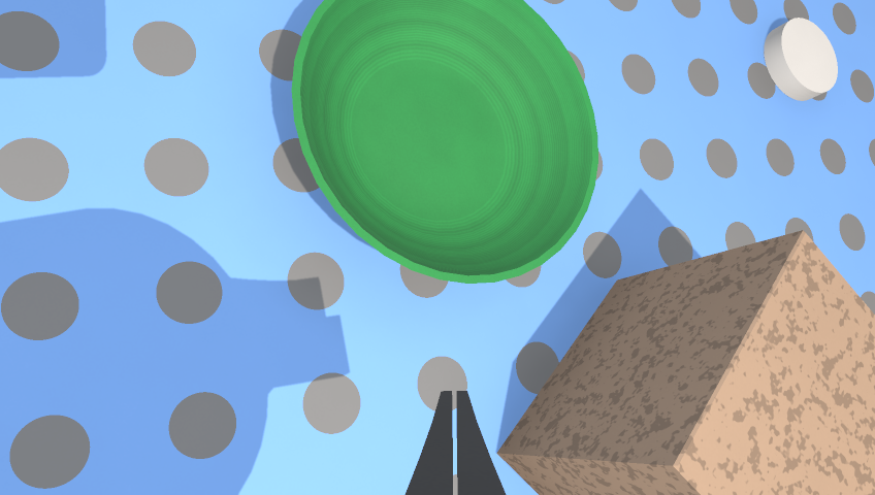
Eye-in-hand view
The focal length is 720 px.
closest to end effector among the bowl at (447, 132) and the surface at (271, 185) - the surface at (271, 185)
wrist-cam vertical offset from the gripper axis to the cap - up by 75 millimetres
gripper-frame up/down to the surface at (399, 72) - up by 71 millimetres
